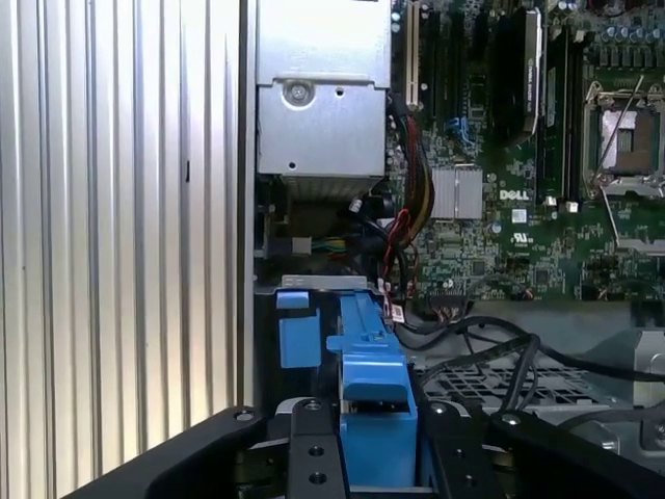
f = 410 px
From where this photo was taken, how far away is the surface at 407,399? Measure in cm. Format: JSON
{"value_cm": 12.3}
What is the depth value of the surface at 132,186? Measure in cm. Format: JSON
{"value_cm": 35.2}
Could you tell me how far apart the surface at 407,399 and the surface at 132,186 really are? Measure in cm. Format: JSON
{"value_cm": 31.7}
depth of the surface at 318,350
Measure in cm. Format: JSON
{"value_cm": 21.5}
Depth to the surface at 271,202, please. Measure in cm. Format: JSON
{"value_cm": 23.3}
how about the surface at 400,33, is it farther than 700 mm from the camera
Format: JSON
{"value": false}
